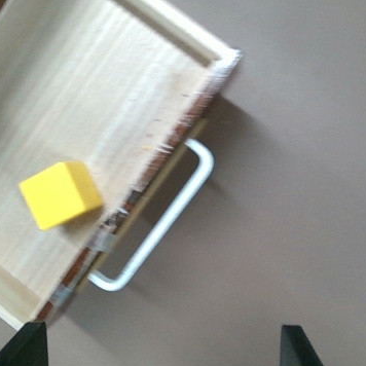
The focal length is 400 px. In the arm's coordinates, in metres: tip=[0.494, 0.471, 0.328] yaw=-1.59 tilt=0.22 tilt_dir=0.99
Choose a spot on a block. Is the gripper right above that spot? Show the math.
Block: pixel (62, 194)
Spot straight below the gripper: (234, 237)
Offset right in the image: about -0.139 m
Offset up in the image: about 0.057 m
Image right, in the arm's axes = (cos(yaw), sin(yaw)) = (cos(-1.59), sin(-1.59)) = (-0.019, -1.000)
Image up, in the arm's axes = (-sin(yaw), cos(yaw)) = (1.000, -0.019)
Move = offset right * image right + offset up * image up = -0.139 * (-0.019, -1.000) + 0.057 * (1.000, -0.019) = (0.060, 0.138) m
Target = tip + move = (0.494, 0.471) + (0.060, 0.138) = (0.554, 0.609) m
Distance to move = sqrt(0.060^2 + 0.138^2) = 0.150 m
Lined up (within 0.02 m)? 0.150 >= 0.02, so no
